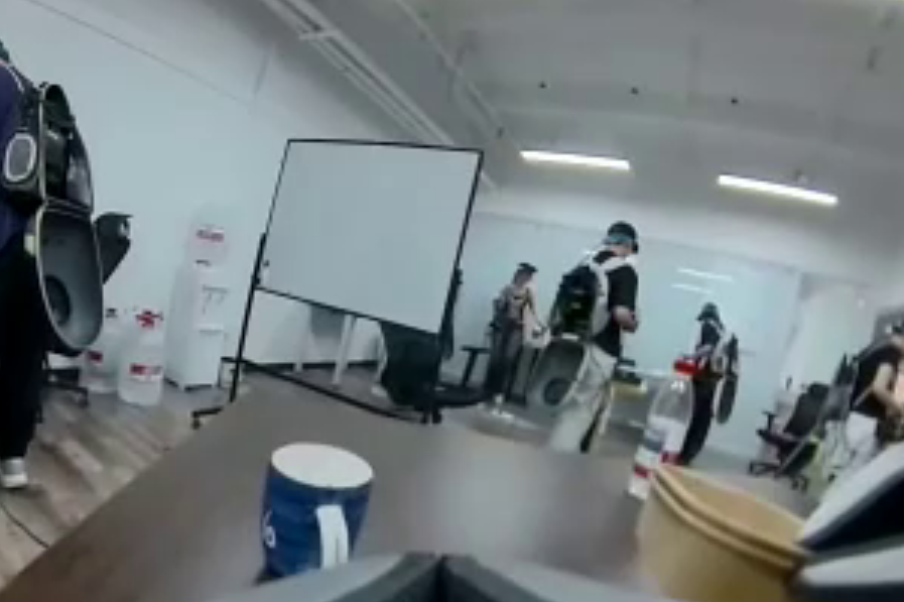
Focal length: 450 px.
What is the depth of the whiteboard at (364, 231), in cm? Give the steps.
Actual span ≈ 92.0 cm
Edges: (345, 311), (386, 146)
Span in the image = sqrt((386 - 345)^2 + (311 - 146)^2) = 170 px
Distance from the camera = focal length * actual span / span in the image = 450 * 92.0 / 170 = 243.5 cm
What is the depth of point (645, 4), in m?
3.323
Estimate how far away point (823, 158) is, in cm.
445.2
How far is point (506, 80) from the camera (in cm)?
534.0
